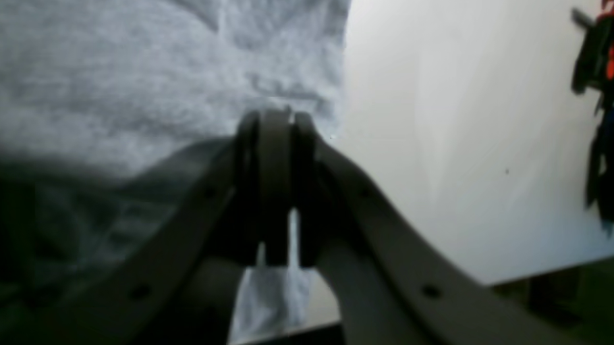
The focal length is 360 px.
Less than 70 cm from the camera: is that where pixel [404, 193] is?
Yes.
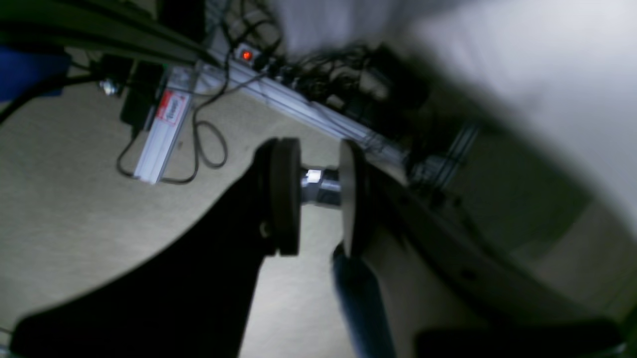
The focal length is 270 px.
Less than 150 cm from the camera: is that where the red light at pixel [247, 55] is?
Yes.
